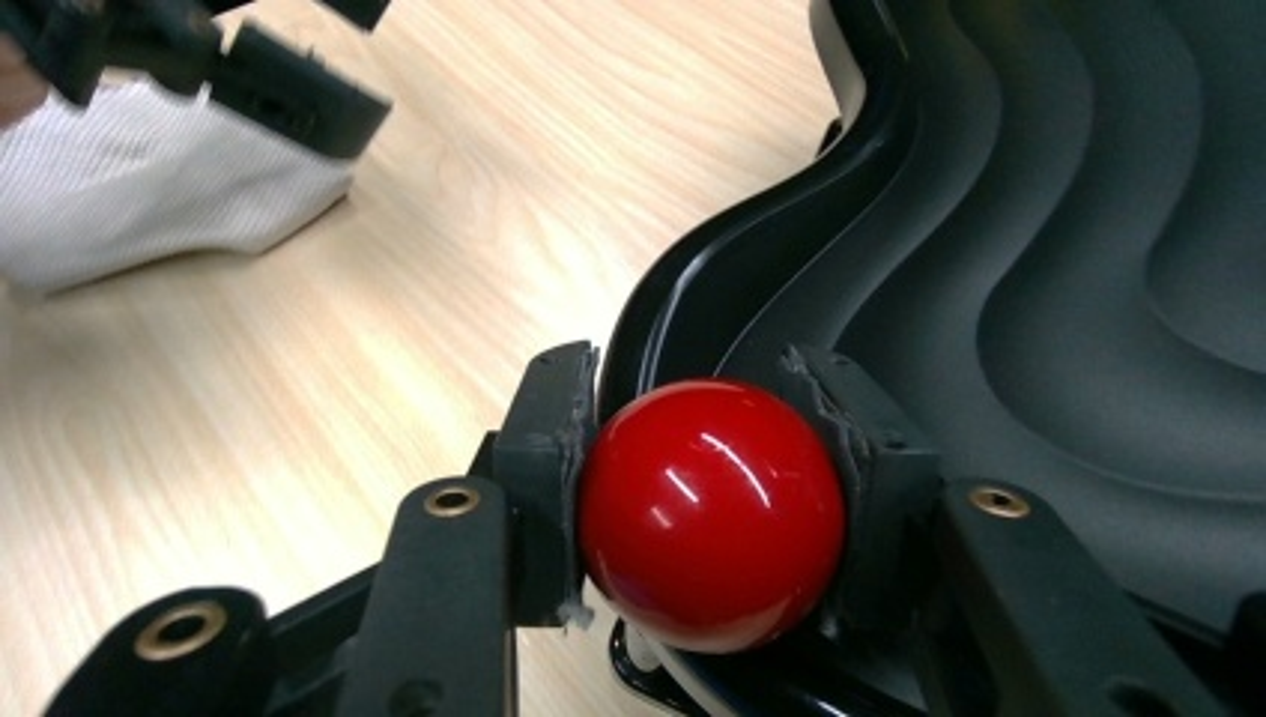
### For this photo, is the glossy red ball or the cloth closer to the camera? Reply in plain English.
The nearer to the camera, of the glossy red ball and the cloth, is the glossy red ball.

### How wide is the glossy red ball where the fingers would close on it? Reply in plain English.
The glossy red ball has a width of 3.2 centimeters.

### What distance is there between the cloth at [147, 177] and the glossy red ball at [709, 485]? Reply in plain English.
The cloth at [147, 177] and the glossy red ball at [709, 485] sit about 30.7 centimeters from each other.

